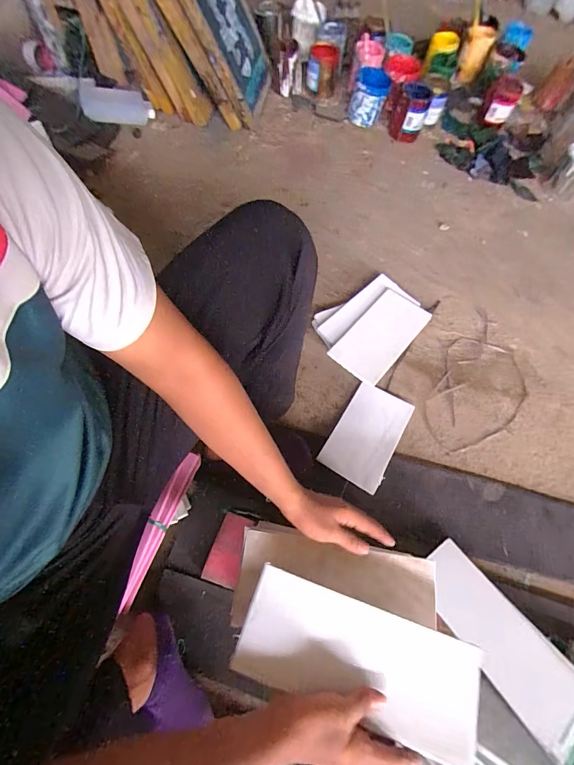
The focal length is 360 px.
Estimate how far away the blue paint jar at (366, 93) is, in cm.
126.1
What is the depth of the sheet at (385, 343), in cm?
90.7
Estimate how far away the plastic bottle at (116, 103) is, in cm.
119.0
